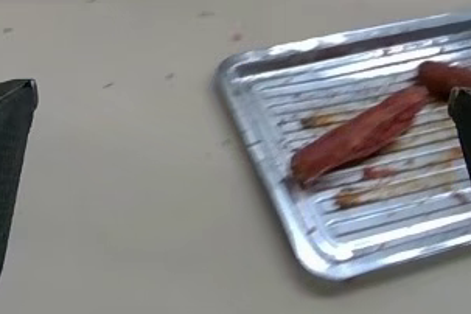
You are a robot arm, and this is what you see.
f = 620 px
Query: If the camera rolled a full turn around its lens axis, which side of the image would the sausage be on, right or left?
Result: Right.
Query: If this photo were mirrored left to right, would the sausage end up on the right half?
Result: No.
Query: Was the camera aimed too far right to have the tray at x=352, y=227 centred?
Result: No.
